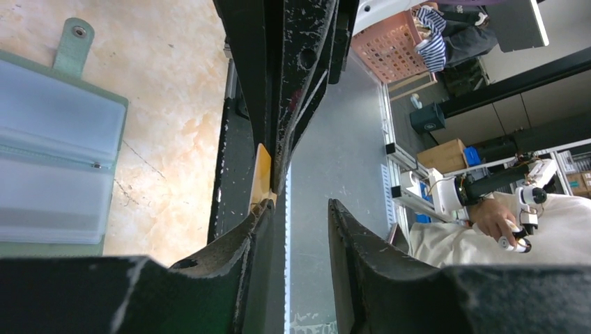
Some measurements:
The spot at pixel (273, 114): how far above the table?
212 mm

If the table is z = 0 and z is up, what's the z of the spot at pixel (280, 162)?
201 mm

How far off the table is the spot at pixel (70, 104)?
0 mm

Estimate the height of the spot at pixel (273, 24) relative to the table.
235 mm

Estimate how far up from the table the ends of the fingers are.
212 mm

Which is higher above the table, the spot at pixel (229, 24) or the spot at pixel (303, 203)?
the spot at pixel (229, 24)

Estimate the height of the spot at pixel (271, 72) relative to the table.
222 mm

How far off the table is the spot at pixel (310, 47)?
245 mm

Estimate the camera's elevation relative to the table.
308 mm

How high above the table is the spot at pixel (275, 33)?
234 mm

